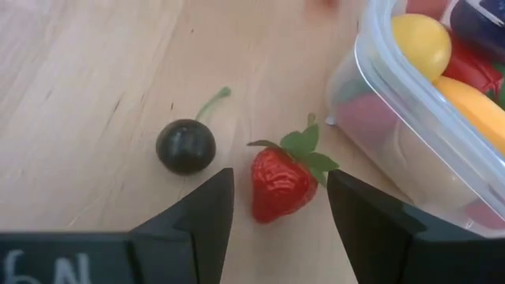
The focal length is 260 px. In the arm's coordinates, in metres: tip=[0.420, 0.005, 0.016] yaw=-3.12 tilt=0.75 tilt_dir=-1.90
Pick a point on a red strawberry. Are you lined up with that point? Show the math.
Red strawberry: pixel (280, 181)
Spot straight below the gripper: (275, 184)
Error right in the picture ≈ 0.002 m
Error up in the picture ≈ 0.001 m
Picture right, in the arm's axes = (cos(yaw), sin(yaw)) = (cos(-3.12), sin(-3.12)) = (-1.000, -0.022)
Picture up, in the arm's axes = (-sin(yaw), cos(yaw)) = (0.022, -1.000)
Move = error right × picture right + error up × picture up = 0.002 × (-1.000, -0.022) + 0.001 × (0.022, -1.000) = (-0.002, -0.001) m
Goal = tip + move = (0.420, 0.005) + (-0.002, -0.001) = (0.418, 0.004) m
Distance to move = √((-0.002)² + (-0.001)²) = 0.002 m
Lined up (within 0.02 m)? 0.002 < 0.02, so yes
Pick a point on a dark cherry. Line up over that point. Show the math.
Dark cherry: pixel (186, 146)
Spot straight below the gripper: (275, 184)
Error right in the picture ≈ -0.039 m
Error up in the picture ≈ 0.013 m
Picture right, in the arm's axes = (cos(yaw), sin(yaw)) = (cos(-3.12), sin(-3.12)) = (-1.000, -0.022)
Picture up, in the arm's axes = (-sin(yaw), cos(yaw)) = (0.022, -1.000)
Move = error right × picture right + error up × picture up = -0.039 × (-1.000, -0.022) + 0.013 × (0.022, -1.000) = (0.039, -0.012) m
Goal = tip + move = (0.420, 0.005) + (0.039, -0.012) = (0.459, -0.007) m
Distance to move = √(0.039² + (-0.012)²) = 0.041 m
Lined up before moving (within 0.02 m)? 0.041 ≥ 0.02, so no
